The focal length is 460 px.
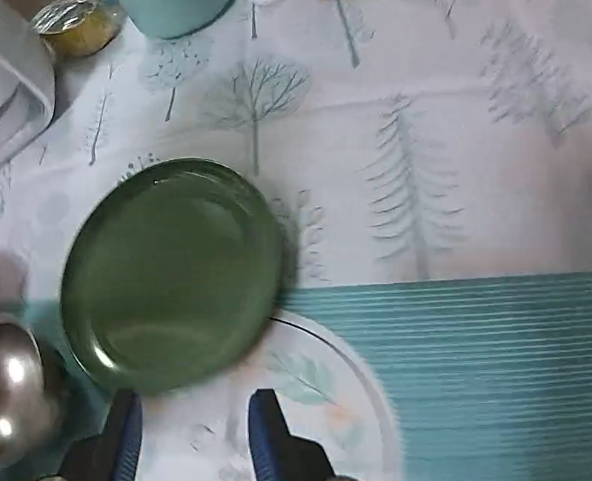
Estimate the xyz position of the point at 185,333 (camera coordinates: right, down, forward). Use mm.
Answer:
(-72, 61, 287)

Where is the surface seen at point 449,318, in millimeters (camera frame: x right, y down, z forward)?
(91, 43, 252)

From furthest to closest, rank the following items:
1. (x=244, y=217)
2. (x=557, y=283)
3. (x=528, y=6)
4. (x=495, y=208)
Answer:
(x=528, y=6) > (x=244, y=217) > (x=495, y=208) > (x=557, y=283)

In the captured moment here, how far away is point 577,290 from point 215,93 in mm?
314

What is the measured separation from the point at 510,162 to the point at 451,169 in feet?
0.141

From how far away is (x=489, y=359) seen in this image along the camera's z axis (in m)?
0.236

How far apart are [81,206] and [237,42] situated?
21.0 centimetres

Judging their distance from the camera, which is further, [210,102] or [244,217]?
[210,102]

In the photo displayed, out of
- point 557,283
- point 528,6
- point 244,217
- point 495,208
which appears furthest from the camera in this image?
point 528,6

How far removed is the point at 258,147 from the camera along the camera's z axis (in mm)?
337

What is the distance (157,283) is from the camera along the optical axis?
1.010ft

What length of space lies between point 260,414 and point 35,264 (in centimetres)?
33.7

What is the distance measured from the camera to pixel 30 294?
34.6 cm

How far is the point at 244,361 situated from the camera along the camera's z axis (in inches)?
10.77

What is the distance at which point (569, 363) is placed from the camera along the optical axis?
221 mm

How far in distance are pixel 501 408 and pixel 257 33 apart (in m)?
0.359

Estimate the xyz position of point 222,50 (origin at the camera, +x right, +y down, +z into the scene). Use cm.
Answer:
(-6.1, -18.0, 39.7)

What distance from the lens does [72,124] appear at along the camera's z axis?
421 millimetres

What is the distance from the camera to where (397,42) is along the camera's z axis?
1.129 feet

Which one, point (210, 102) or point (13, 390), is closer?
point (13, 390)

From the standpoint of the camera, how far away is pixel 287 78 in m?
0.358

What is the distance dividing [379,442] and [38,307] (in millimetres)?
292

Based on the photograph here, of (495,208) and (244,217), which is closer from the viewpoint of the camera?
(495,208)
